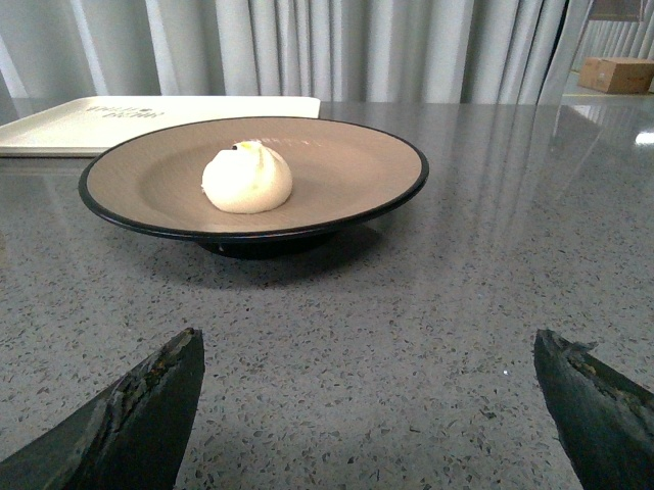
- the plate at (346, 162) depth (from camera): 324 mm.
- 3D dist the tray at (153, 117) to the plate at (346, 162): 374 mm.
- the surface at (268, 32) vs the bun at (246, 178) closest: The bun at (246, 178).
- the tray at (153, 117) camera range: 567 mm.
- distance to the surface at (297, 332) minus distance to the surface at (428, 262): -54 mm.
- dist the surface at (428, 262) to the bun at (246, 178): 123 mm.
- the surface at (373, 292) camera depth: 226 mm.
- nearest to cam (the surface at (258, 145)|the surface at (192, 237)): The surface at (192, 237).
